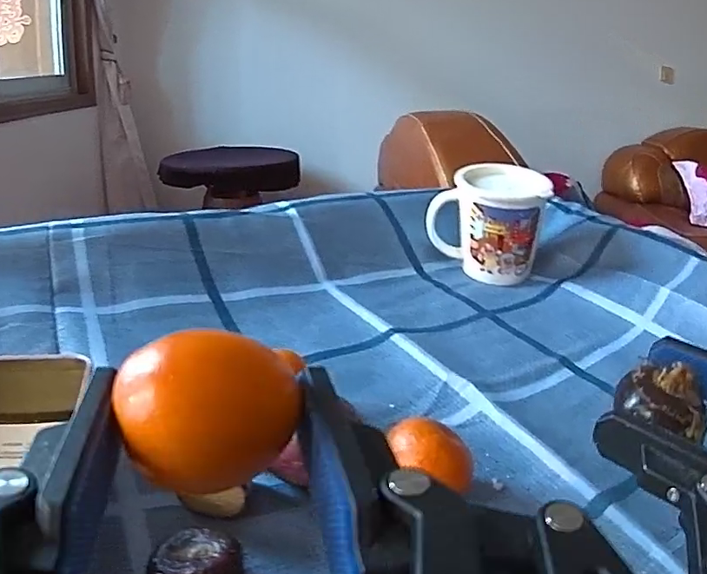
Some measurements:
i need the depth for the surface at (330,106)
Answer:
~2.43m
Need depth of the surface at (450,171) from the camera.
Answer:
~1.37m
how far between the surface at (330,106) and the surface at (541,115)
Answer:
~1.07m
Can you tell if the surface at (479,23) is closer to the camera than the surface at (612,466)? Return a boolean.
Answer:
false
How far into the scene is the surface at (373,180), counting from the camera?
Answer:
~2.57m
